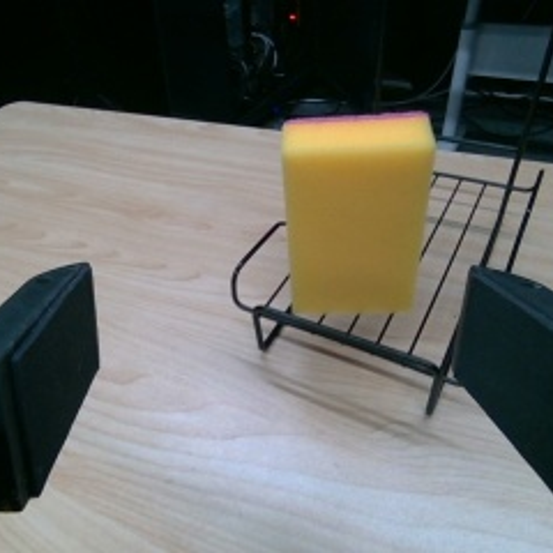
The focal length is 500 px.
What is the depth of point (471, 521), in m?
0.24
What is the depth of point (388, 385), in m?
0.30
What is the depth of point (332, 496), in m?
0.25
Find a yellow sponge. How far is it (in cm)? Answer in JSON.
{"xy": [358, 160], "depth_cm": 22.8}
